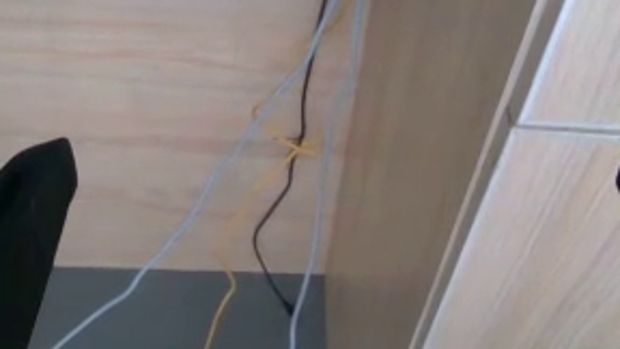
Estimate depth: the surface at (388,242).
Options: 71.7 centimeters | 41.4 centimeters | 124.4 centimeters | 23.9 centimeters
71.7 centimeters
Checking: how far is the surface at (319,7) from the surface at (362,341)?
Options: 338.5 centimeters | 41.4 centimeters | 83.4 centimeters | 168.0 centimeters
41.4 centimeters
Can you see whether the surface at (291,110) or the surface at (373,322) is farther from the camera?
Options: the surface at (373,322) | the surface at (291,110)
the surface at (291,110)
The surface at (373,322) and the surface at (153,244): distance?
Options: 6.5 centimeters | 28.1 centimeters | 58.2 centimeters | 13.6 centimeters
58.2 centimeters
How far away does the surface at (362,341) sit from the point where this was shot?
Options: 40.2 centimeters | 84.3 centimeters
84.3 centimeters
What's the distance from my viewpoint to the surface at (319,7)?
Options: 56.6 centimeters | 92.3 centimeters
92.3 centimeters
